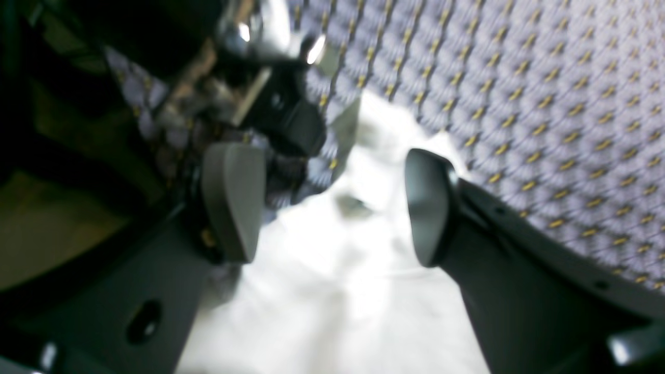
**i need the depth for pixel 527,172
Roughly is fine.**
0.25 m

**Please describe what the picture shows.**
A gripper with two grey-padded fingers is positioned over a crumpled white cloth on a dark patterned surface, with another dark mechanical device visible at the upper left.

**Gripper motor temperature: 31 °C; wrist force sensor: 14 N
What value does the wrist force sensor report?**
14 N

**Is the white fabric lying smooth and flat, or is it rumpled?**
The white fabric is rumpled, with visible creases and raised folds.

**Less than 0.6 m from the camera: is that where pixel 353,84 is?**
yes

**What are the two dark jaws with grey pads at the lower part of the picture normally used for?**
Gripping and holding objects

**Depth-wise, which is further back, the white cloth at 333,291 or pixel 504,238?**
the white cloth at 333,291

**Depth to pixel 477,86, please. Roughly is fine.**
0.26 m

